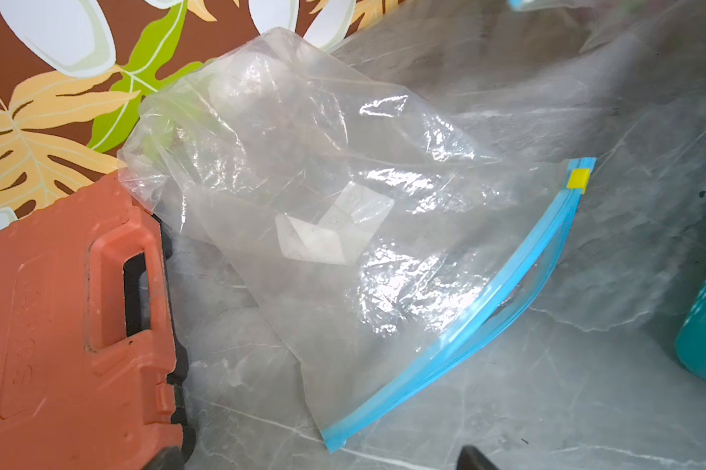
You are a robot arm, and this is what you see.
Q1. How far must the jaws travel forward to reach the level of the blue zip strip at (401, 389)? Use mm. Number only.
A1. 94

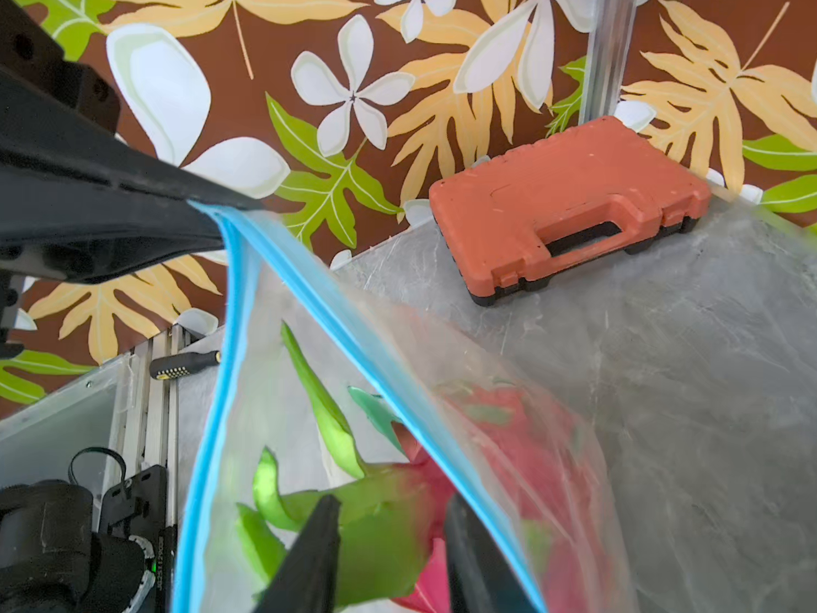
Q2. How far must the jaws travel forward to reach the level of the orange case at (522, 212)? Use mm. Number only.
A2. 374

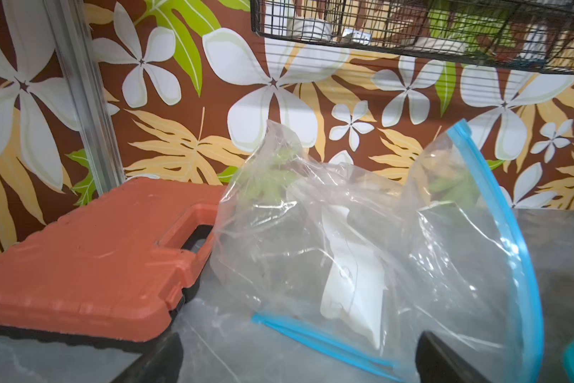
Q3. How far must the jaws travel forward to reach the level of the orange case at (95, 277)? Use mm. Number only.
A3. 116

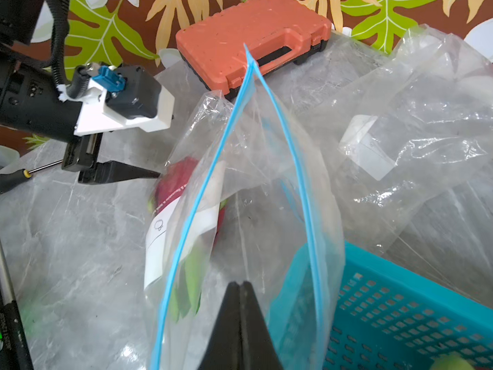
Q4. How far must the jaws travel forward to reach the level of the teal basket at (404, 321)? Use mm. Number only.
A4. 64

